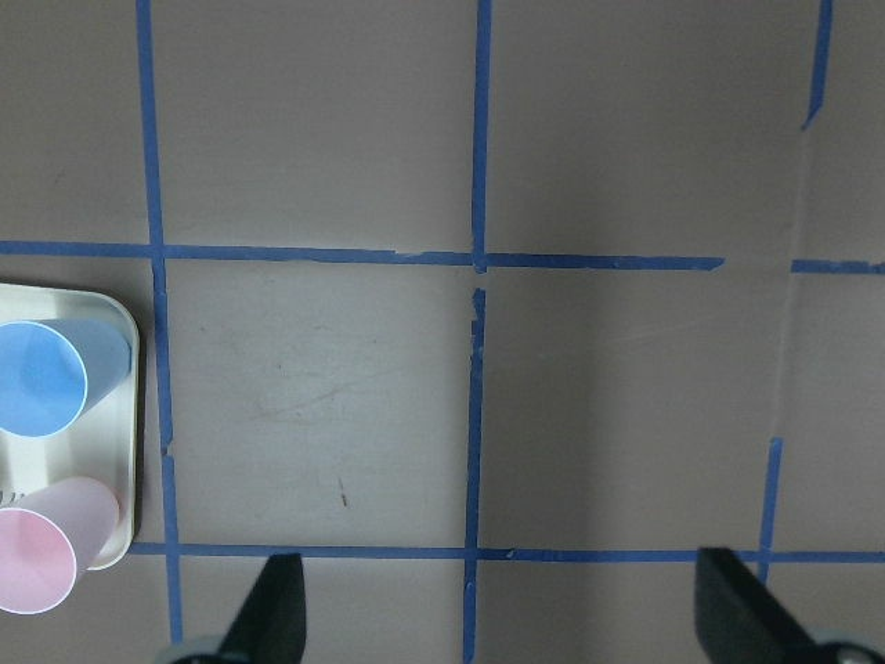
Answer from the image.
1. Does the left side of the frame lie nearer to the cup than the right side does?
yes
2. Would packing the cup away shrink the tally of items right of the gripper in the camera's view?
no
